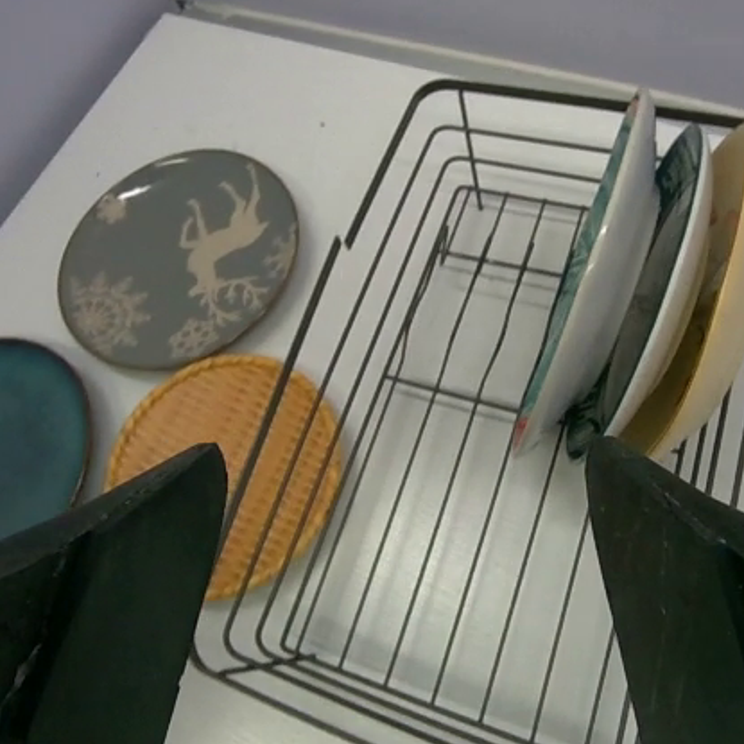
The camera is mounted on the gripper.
Input: Which side should I shove the grey plate @ (x=181, y=257) from, right or left, so it slides out of the frame across the closer side edge?
Output: Right
Input: Which way should the tan plate @ (x=700, y=375) be pushed to move it toward the middle of the photo, left or right?
Output: Left
Input: To spot the grey plate @ (x=181, y=257) near the end of an edge-to-edge sweep of the photo, should the sweep begin at the right or left edge?
Output: Right
